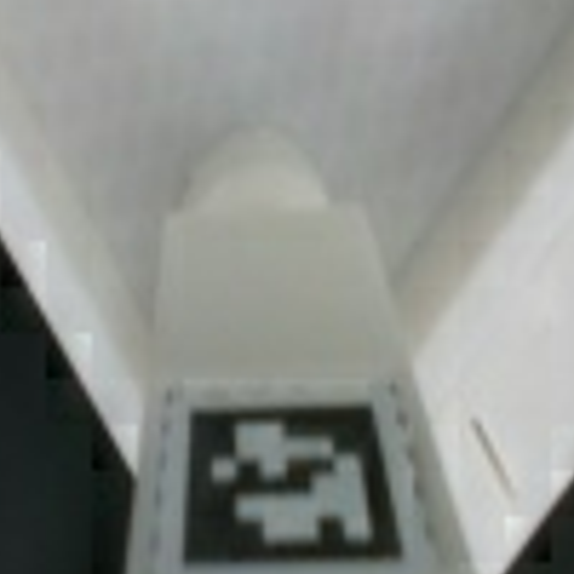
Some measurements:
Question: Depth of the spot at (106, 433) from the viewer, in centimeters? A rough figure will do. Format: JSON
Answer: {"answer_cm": 19}

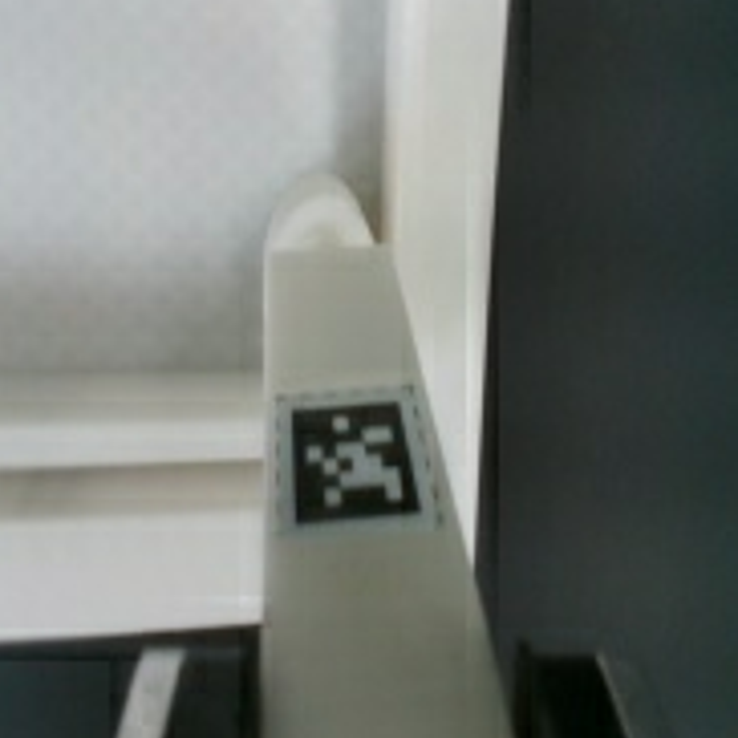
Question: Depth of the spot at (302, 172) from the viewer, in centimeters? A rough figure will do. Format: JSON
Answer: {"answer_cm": 19}

